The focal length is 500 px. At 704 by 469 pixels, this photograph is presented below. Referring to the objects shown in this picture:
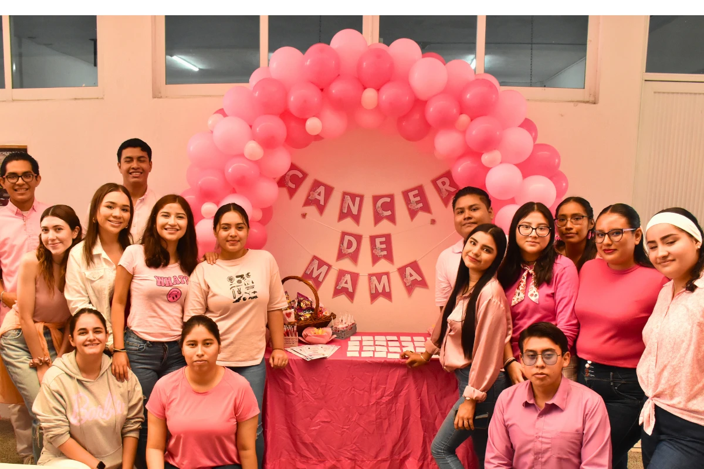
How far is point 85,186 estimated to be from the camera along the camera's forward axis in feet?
10.5

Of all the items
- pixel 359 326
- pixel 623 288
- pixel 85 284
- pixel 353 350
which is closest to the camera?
pixel 623 288

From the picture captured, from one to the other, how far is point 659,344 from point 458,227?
3.17 ft

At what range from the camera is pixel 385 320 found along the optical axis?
10.3 ft

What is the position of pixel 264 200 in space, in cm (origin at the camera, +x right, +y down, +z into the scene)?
(-45, -18, 260)

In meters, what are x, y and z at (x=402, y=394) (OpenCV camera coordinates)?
(0.26, 0.82, 2.54)

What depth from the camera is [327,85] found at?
2.51 metres

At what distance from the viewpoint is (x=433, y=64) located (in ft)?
7.82

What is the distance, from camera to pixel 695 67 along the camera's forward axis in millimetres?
3088

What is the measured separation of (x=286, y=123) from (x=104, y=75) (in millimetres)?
1396

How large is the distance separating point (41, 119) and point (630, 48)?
12.0ft

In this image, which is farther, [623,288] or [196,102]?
[196,102]

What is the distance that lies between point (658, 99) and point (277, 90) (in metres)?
2.29

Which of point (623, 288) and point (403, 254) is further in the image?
point (403, 254)

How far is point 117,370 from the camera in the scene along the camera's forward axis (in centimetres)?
209

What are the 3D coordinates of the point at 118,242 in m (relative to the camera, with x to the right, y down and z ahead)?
(-1.09, 0.04, 2.32)

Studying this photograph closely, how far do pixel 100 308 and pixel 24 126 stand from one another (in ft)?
5.65

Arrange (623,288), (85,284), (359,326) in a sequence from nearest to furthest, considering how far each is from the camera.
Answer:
(623,288) → (85,284) → (359,326)

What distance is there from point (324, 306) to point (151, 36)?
199 centimetres

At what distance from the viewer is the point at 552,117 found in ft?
9.93

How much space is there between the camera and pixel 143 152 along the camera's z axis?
265 cm

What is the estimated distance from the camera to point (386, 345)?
2781 millimetres

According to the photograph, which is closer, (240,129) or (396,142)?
(240,129)
